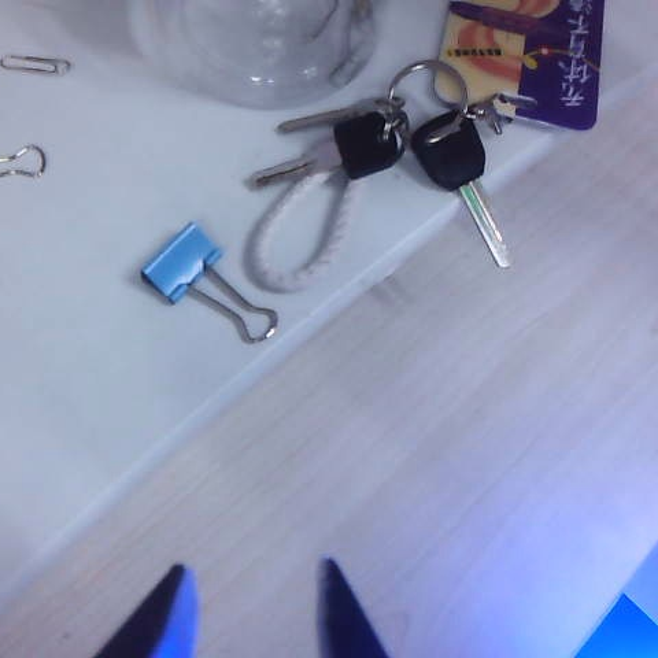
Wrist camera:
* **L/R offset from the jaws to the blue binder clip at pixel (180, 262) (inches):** left by 1.6
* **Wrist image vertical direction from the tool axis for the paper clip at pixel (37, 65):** up
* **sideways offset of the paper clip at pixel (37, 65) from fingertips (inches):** left by 4.1
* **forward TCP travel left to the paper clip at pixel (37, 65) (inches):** 8.0
